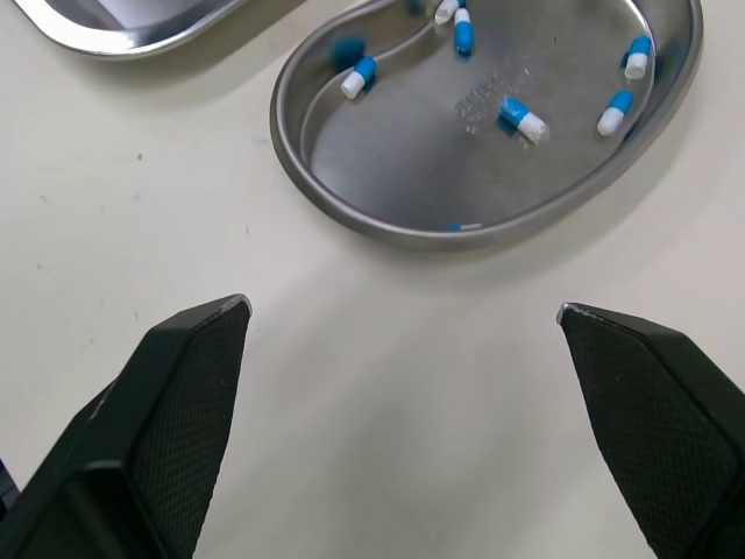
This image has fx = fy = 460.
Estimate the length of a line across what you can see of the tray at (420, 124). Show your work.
Actual size ~ 13.9 cm
Endpoints: (271, 124), (666, 124)
Size in the image = 666 - 271 = 395 px
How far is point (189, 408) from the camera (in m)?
0.068
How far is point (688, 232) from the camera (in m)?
0.169
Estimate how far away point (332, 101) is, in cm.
18.8
